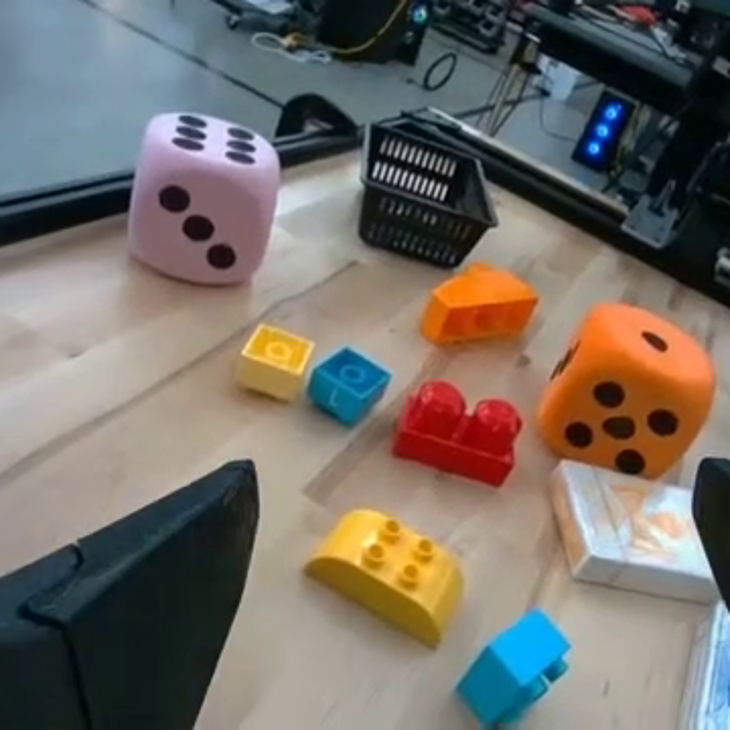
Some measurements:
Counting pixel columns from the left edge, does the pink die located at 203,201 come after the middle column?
no
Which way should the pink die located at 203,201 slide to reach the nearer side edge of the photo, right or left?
left
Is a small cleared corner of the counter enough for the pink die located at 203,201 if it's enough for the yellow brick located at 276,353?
no
